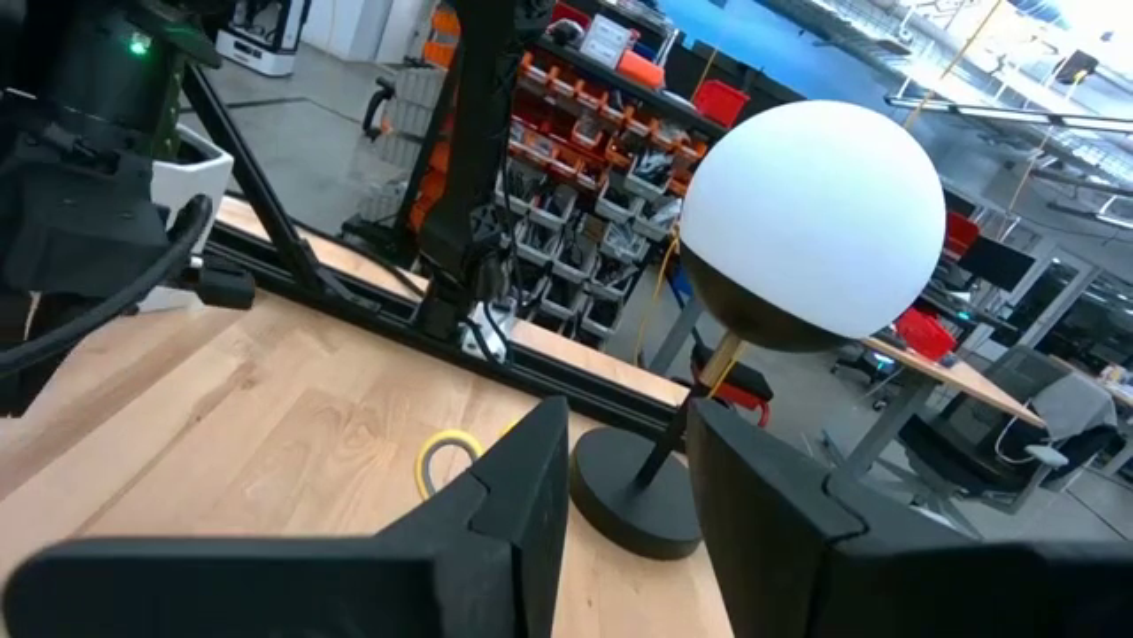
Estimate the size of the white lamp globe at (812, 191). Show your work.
Physical size ~ 18.4 cm
Edges: (812, 101), (812, 350)
Apparent size = 350 - 101 = 249 px
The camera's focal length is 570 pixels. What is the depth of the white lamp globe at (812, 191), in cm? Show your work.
Depth = focal length * physical size / apparent size = 570 * 18.4 / 249 = 42.1 cm
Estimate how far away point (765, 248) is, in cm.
40.7
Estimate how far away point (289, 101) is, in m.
4.35
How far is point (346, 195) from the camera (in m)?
3.20
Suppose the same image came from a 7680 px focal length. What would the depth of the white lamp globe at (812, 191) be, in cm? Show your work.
Depth = focal length * physical size / apparent size = 7680 * 18.4 / 249 = 567.5 cm
